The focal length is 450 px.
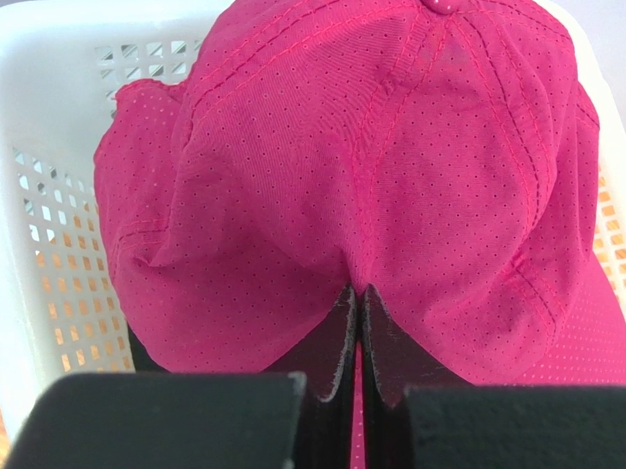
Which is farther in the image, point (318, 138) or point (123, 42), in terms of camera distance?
point (123, 42)

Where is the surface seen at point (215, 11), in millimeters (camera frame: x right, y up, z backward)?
(-43, 99, -205)

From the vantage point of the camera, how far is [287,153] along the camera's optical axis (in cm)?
12.7

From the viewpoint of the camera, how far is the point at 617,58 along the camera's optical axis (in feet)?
1.168

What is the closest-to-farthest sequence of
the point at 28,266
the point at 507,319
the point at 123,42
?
the point at 507,319 < the point at 28,266 < the point at 123,42

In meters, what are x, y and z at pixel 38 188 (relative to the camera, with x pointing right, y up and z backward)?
(-0.114, 0.019, -0.201)

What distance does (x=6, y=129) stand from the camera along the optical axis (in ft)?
0.590

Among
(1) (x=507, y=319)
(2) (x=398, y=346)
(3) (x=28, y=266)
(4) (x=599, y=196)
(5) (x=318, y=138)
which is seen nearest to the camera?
(2) (x=398, y=346)

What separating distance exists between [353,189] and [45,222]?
0.139 metres

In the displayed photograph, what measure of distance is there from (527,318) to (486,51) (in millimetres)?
90

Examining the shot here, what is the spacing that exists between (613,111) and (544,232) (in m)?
0.189

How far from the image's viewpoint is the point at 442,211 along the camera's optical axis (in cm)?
13.2

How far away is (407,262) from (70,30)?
163 mm

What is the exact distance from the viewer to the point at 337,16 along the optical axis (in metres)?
0.125

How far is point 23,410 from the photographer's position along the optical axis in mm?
160

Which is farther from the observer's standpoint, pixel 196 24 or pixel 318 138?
pixel 196 24

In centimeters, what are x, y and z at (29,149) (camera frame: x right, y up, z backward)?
(-11.3, 3.4, -19.3)

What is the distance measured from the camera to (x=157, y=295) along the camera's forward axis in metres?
0.142

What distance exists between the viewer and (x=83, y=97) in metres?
0.208

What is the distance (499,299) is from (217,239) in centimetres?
9.6

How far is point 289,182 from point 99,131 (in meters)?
0.142

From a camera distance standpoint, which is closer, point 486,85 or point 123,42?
point 486,85

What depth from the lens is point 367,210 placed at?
0.132 m
